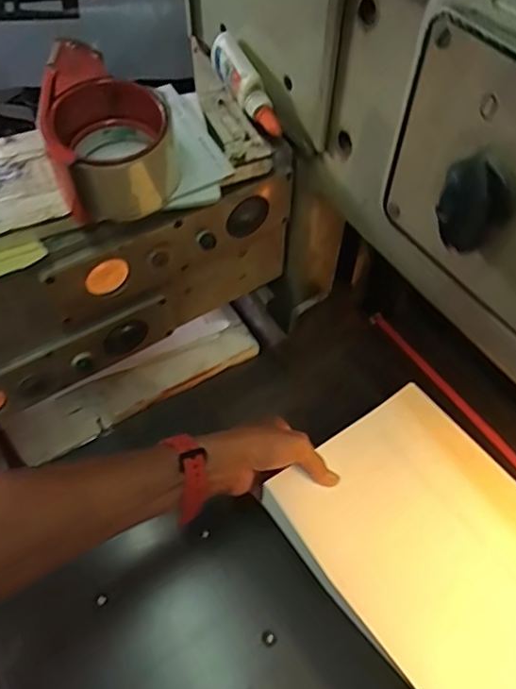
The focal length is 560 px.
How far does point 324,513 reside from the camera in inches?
21.58

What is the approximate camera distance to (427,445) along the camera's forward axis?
0.619m

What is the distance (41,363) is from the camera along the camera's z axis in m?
0.480

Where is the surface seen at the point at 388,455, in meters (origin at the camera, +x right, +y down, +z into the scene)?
(0.140, 0.119, 0.599)

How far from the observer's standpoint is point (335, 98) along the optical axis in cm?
41.7

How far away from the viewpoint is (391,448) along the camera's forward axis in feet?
1.977

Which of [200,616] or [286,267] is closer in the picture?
[200,616]

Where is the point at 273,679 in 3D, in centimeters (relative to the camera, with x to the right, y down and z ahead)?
(1.4, 30.0, 49.8)

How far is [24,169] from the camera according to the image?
434 mm

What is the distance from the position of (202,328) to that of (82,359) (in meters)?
0.189

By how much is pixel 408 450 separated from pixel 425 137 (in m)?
0.420

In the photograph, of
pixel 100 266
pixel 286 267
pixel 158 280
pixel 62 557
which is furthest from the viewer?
pixel 286 267

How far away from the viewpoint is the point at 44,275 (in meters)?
0.419

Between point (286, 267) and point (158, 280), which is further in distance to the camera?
point (286, 267)

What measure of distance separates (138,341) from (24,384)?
11.2 cm

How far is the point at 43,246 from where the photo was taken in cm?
41.6

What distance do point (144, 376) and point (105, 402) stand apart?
0.054 meters

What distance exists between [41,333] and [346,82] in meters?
0.308

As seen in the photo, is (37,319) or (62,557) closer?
(62,557)

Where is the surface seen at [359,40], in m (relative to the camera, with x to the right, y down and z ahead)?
(0.067, -0.199, 0.369)

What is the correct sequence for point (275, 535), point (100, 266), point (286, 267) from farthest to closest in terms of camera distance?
point (286, 267), point (275, 535), point (100, 266)

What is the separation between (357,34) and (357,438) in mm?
376

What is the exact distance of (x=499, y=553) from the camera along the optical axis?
0.581m
